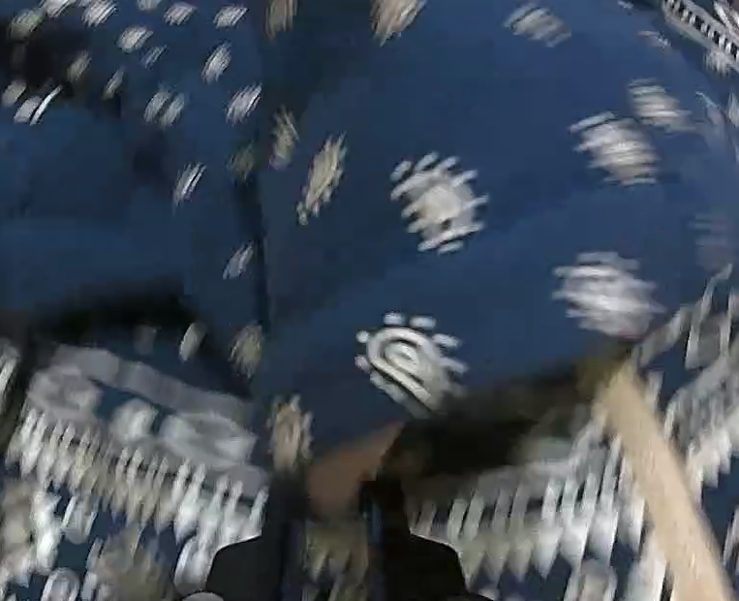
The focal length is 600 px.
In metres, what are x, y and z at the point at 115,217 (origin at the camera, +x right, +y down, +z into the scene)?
(-0.089, -0.031, 0.197)

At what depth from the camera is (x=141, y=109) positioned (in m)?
0.207

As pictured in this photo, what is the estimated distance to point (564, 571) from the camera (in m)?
0.120

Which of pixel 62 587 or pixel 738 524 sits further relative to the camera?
pixel 62 587

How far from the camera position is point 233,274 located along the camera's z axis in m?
0.185

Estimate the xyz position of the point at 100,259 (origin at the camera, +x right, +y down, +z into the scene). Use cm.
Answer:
(-8.8, -1.5, 18.1)

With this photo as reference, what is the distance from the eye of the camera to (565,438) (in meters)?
0.135

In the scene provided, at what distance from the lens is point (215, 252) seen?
0.615 ft

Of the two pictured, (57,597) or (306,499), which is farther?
(57,597)

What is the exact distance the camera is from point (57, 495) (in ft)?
0.535

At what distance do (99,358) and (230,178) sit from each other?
7.5 centimetres

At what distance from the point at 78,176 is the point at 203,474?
4.83 inches

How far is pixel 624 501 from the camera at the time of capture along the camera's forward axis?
126 mm

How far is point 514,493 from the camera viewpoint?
12.9 centimetres

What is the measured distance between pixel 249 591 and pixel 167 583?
0.286 ft

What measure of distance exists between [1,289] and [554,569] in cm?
18.4

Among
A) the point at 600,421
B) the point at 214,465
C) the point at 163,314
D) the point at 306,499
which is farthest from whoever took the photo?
the point at 163,314

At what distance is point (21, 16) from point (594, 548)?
26.8 centimetres

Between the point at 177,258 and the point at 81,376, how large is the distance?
0.168ft

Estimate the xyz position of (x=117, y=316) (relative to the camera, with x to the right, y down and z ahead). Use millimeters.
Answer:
(-87, 5, 194)

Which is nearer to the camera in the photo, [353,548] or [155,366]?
[353,548]

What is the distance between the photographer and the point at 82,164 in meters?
0.208

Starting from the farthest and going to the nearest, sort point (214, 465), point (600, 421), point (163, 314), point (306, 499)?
point (163, 314) → point (214, 465) → point (600, 421) → point (306, 499)
